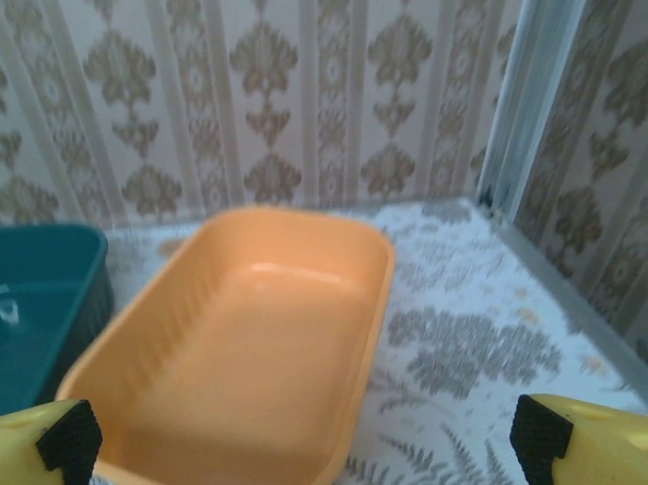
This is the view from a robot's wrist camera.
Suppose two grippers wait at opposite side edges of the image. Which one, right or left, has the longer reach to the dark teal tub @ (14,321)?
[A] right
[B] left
A
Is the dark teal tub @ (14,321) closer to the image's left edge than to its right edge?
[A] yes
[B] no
A
